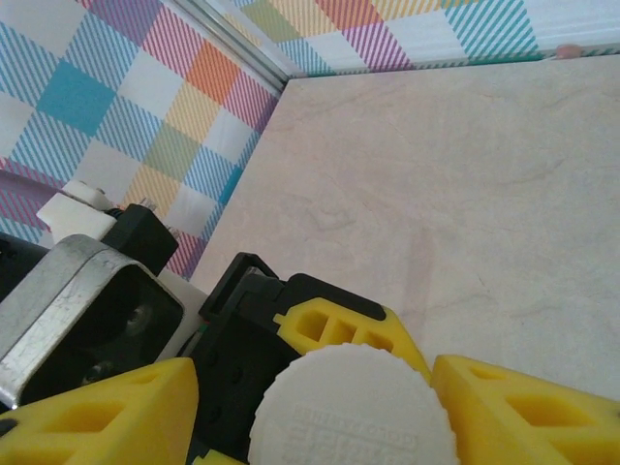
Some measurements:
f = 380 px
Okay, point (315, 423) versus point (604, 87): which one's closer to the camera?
point (315, 423)
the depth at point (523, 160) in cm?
39.2cm
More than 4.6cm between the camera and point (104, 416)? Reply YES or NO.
YES
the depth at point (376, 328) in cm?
12.9cm
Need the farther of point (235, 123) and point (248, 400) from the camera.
point (235, 123)
